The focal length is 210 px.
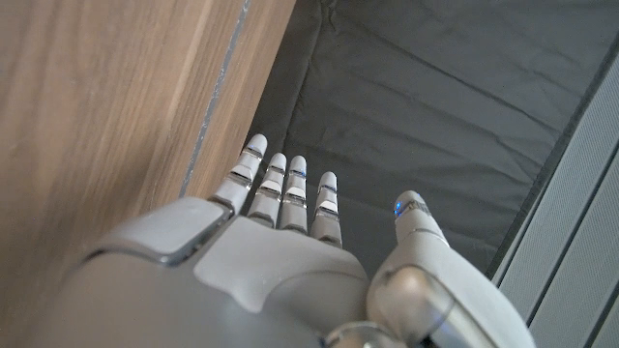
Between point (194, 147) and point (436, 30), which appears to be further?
point (436, 30)

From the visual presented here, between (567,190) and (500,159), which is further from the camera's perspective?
(567,190)

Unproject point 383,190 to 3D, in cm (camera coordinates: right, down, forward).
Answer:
(19.8, 2.4, 60.5)

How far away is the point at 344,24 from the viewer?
1.704 ft

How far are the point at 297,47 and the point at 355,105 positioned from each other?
0.628ft

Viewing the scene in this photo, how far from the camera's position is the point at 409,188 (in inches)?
24.12

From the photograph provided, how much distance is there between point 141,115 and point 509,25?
818 millimetres

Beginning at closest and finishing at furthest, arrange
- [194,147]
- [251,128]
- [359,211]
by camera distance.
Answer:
[194,147], [251,128], [359,211]

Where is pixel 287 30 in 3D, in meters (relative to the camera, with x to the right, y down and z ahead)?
(-0.061, -0.331, 0.510)

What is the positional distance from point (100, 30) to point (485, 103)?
2.492ft

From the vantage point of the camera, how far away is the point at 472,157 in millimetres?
613

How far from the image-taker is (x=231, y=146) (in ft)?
1.42

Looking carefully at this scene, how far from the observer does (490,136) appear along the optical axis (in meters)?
0.61

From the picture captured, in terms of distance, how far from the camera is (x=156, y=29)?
145 mm

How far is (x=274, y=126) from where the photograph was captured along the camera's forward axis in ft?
1.78

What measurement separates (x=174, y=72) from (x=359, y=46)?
0.47m

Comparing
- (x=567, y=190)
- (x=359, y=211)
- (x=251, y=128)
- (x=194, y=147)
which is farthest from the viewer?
(x=567, y=190)

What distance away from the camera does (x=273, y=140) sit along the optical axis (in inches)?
21.64

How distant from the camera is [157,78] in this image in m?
0.16

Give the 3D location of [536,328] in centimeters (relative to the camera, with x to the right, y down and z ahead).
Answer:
(109.1, 66.4, 105.3)

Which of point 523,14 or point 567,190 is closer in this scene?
point 523,14

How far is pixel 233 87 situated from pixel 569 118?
35.61 inches

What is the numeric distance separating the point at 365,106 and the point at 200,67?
0.43 metres
